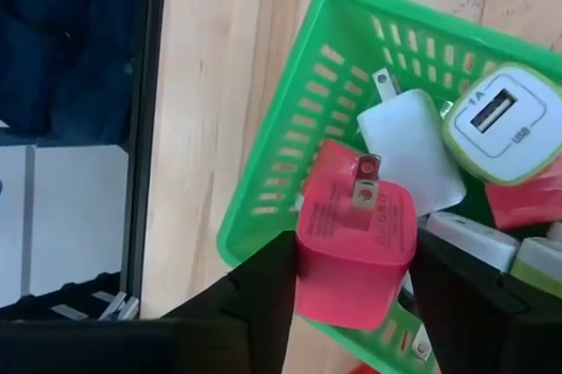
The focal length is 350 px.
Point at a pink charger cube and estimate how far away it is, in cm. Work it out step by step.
Location: (354, 240)
Endpoints: (296, 242), (409, 262)
Size in the image = √((409 - 296)² + (262 - 242)²) = 115 px
Actual size ≈ 3.0 cm
Depth = focal length · actual size / size in the image = 350 · 3.0 / 115 = 9.1 cm
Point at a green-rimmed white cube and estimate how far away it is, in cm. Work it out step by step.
Location: (512, 112)
Endpoints: (472, 88), (547, 163)
Size in the image = √((547 - 472)² + (163 - 88)²) = 106 px
Actual size ≈ 3.2 cm
Depth = focal length · actual size / size in the image = 350 · 3.2 / 106 = 10.6 cm
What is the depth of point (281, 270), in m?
0.082
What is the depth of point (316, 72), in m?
0.138
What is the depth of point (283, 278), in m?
0.083
